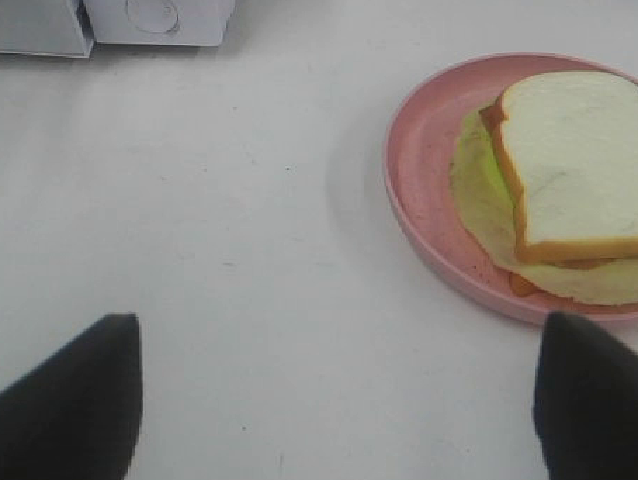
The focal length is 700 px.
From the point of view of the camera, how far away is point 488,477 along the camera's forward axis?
1.149ft

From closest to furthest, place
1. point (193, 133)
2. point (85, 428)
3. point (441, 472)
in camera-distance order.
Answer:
point (85, 428) < point (441, 472) < point (193, 133)

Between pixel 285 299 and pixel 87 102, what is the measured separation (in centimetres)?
21.8

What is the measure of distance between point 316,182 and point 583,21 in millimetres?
270

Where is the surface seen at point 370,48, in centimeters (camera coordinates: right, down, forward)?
(4.0, -14.7, 53.1)

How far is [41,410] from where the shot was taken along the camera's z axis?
87 mm

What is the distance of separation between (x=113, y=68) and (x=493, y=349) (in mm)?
339

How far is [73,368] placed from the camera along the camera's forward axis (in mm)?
97

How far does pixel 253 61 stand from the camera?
0.52 m

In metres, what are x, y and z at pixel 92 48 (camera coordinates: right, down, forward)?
(-0.170, -0.143, 0.524)

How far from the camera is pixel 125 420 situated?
0.373 feet

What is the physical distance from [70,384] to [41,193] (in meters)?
0.39

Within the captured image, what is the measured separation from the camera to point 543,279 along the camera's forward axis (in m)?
0.38

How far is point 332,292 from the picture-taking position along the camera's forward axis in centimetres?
40.9

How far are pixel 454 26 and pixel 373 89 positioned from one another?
0.10 metres

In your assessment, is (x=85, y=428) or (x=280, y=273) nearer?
(x=85, y=428)

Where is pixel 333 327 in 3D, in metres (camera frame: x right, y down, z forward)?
(0.008, 0.048, 0.396)

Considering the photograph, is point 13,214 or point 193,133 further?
point 193,133

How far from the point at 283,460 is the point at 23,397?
281mm

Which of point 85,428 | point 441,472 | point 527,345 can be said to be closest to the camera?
point 85,428

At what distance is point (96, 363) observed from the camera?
10.0cm

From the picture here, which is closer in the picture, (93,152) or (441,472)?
(441,472)

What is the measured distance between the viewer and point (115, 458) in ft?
0.36
